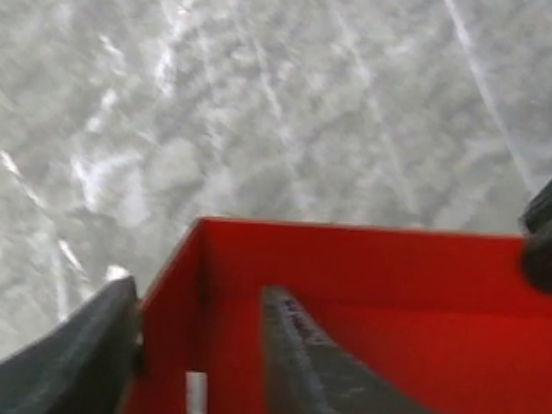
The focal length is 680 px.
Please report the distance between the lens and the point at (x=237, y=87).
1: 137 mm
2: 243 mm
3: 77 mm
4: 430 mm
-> 2
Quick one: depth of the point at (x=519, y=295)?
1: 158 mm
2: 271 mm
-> 1
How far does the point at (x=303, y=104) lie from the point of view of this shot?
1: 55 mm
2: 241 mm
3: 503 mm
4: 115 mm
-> 2
